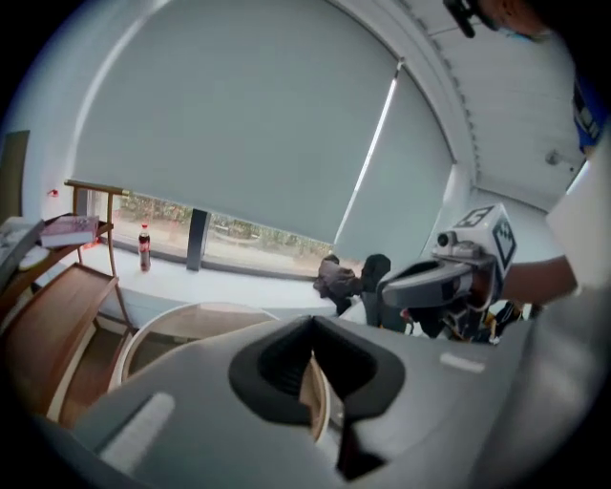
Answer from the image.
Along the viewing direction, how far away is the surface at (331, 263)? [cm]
110 cm
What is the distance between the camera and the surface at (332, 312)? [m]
0.94 m
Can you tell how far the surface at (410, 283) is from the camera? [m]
0.12 m
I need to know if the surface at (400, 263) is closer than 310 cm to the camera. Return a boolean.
True
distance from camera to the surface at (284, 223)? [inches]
31 in
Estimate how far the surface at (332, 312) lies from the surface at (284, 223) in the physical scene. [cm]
69 cm
